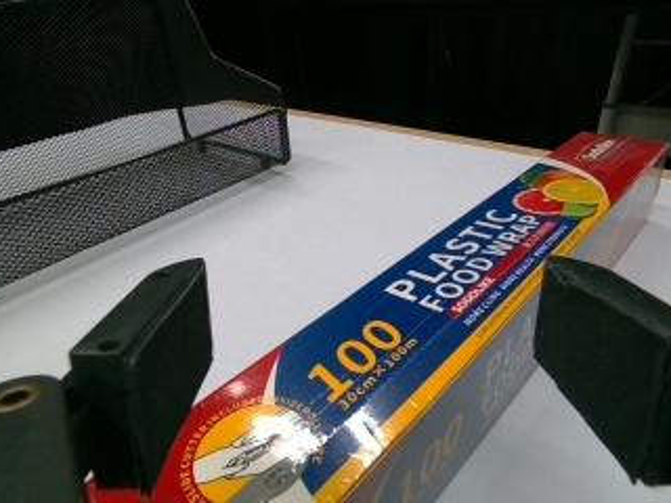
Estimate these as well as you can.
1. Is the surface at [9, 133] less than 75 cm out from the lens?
Yes
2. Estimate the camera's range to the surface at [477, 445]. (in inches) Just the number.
6.9
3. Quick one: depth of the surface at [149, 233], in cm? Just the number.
33.9
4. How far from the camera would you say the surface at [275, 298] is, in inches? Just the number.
10.4
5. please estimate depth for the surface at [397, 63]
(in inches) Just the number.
59.0
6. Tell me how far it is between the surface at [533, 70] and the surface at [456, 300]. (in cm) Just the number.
140.4
